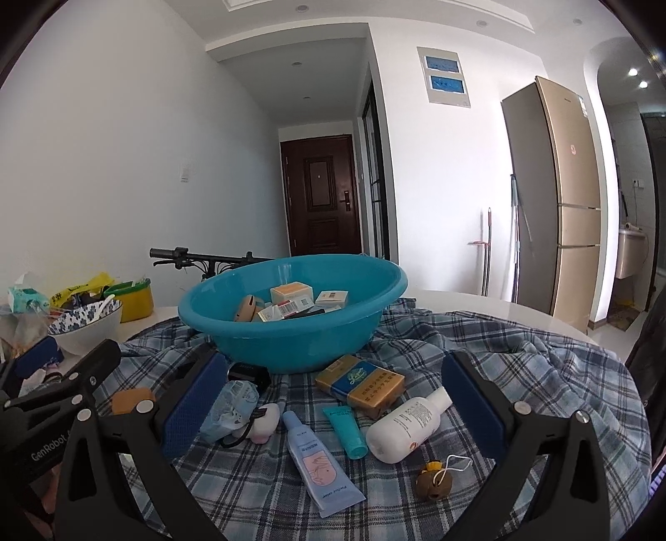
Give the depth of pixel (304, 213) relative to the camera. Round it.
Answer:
roughly 4.2 metres
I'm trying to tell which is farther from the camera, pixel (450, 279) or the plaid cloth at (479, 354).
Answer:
pixel (450, 279)
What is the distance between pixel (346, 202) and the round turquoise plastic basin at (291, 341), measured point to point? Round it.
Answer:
roughly 4.1 metres
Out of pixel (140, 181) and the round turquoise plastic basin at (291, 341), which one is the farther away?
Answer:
pixel (140, 181)
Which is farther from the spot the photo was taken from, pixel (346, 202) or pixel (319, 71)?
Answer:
pixel (346, 202)
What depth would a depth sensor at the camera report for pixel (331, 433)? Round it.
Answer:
roughly 0.2 metres
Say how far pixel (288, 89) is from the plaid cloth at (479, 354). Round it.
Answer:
roughly 3.2 metres
